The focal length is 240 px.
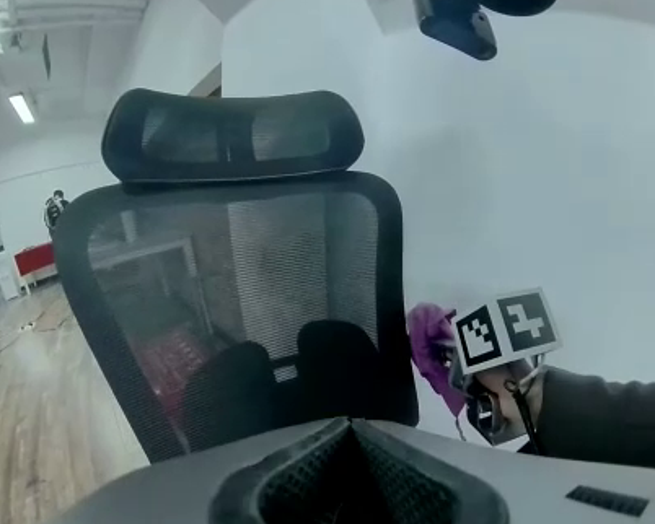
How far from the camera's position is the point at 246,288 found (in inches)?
13.57

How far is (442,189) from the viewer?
19.57 inches

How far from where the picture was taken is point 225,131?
0.346m

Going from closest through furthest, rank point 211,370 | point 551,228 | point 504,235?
point 211,370, point 551,228, point 504,235

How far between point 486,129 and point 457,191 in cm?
13.8

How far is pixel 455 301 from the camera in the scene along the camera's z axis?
0.527 m

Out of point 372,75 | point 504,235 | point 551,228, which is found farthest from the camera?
point 372,75

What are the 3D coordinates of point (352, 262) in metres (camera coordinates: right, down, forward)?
(0.043, 0.001, 0.426)

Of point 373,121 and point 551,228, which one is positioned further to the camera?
point 373,121

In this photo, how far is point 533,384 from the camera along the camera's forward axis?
17.3 cm

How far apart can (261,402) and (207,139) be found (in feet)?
1.271

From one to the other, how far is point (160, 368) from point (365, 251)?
14.40 inches

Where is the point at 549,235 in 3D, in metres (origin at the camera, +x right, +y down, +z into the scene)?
(0.413, -0.066, 0.365)

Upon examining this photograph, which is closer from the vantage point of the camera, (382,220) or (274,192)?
(274,192)

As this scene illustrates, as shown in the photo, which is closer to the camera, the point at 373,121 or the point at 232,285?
the point at 232,285

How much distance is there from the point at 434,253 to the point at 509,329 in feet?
1.223

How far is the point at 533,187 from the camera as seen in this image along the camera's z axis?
0.372m

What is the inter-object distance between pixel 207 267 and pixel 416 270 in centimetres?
45.7

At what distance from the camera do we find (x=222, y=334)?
12.36 inches

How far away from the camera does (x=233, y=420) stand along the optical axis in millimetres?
291

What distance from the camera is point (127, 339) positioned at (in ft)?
0.844

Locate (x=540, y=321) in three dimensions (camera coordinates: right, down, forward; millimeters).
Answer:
(201, 50, 182)

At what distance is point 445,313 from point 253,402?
32.2 cm
